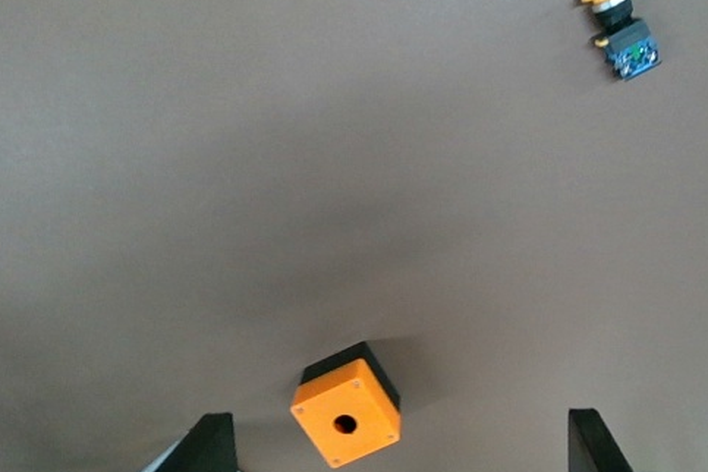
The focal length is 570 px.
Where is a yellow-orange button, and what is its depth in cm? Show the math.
Pixel: (345, 411)
Edge pixels: (327, 373), (365, 455)
Size in pixels = √((365 − 327)² + (455 − 373)²) = 90 px
Real size ≈ 8.4 cm
Depth = focal length × real size / size in pixels = 570 × 8.4 / 90 = 53.2 cm
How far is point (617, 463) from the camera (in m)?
0.12
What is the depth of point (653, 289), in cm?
54.7
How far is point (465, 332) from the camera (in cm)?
55.6
